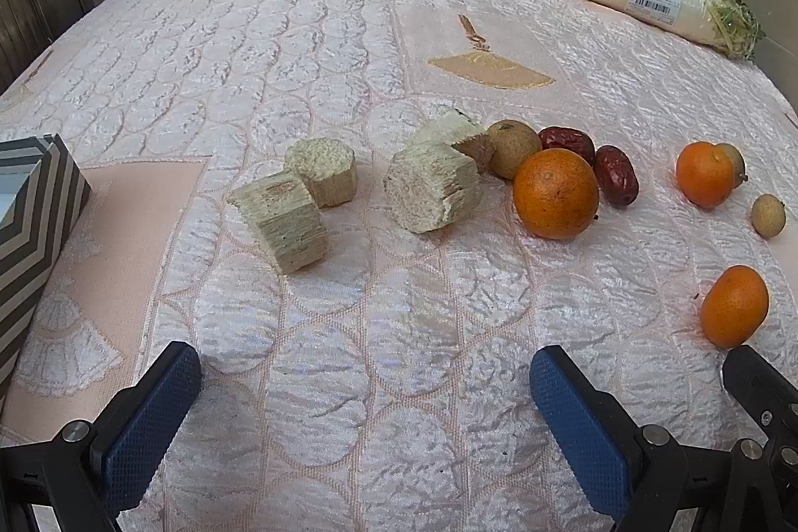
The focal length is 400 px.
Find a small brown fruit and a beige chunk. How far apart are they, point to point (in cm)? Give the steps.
Small brown fruit: at (515, 139), depth ≈ 14.3 cm
Beige chunk: at (277, 209), depth ≈ 11.2 cm
Difference across the image ≈ 8.9 cm
Depth difference = 14.3 - 11.2 = 3.1 cm
Distance = √(difference across the image² + depth difference²) = √(8.9² + 3.1²) = 9.4 cm
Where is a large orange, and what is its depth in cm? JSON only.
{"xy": [555, 183], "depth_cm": 12.1}
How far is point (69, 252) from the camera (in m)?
0.137
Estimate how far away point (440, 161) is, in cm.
12.4
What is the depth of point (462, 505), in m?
0.088
